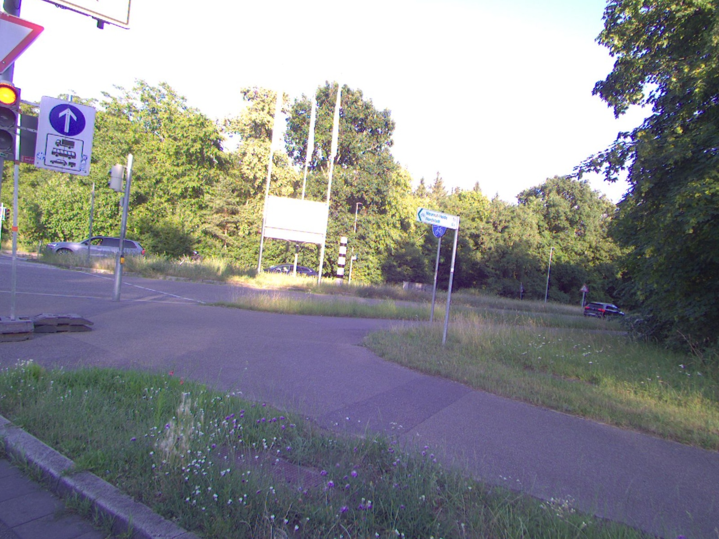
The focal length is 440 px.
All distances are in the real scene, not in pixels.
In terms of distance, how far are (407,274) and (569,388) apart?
156 ft

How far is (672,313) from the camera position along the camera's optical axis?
9979mm

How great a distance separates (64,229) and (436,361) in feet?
135

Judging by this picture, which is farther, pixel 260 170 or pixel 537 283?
pixel 537 283

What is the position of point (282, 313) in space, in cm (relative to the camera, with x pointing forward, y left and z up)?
(1251, 214, -120)

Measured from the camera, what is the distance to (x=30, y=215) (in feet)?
129

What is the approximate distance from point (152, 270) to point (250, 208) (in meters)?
27.9

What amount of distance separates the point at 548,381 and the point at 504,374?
65 cm

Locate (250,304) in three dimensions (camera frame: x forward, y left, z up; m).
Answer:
(12.91, 3.15, -0.98)

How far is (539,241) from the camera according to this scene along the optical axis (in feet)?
212

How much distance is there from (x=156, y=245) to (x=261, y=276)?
21.8m

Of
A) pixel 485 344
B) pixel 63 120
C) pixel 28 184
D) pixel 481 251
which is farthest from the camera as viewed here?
pixel 481 251

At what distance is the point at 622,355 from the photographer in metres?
9.20

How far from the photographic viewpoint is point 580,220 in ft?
233

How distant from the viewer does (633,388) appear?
21.6 ft

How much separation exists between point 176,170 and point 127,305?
41602 millimetres

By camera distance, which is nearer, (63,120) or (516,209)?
(63,120)

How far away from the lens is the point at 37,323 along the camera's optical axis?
257 inches

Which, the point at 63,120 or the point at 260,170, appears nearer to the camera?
the point at 63,120

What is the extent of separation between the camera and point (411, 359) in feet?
23.7

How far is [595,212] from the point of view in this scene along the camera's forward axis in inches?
2869

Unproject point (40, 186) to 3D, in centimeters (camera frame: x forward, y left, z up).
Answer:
(3961, 2751, 687)

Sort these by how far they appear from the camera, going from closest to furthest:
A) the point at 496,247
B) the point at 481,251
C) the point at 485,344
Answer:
the point at 485,344
the point at 496,247
the point at 481,251
